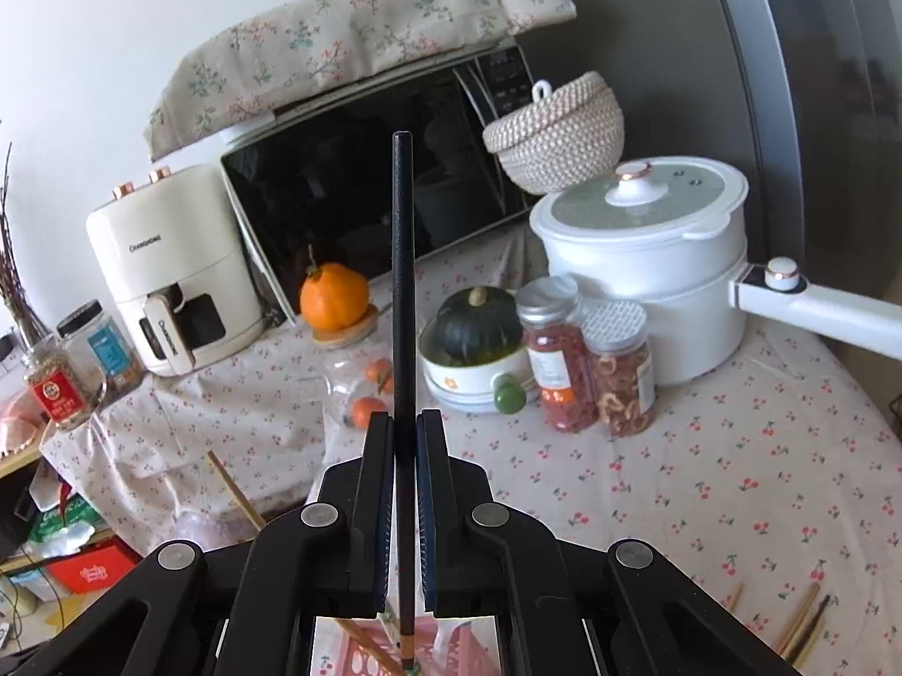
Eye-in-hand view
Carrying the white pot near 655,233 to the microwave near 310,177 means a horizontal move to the left in the frame.
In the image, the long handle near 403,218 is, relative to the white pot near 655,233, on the left.
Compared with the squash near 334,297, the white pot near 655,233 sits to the right in the photo.
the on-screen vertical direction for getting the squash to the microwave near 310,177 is up
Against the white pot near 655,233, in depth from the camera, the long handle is closer.
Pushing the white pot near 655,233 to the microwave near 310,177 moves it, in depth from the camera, farther
